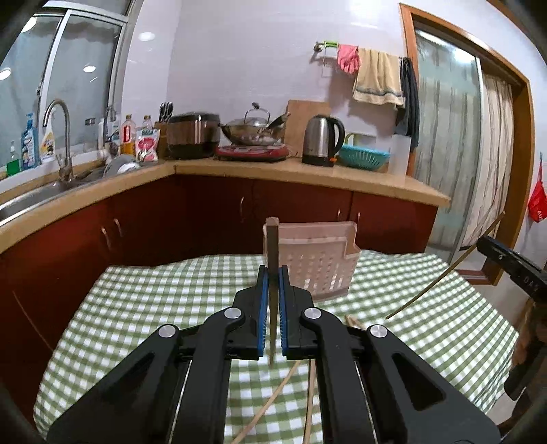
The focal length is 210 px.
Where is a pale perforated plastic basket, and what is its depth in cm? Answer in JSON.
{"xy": [319, 262], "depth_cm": 35.3}
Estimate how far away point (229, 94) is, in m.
1.170
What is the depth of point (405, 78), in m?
0.822
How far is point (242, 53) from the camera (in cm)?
104.5
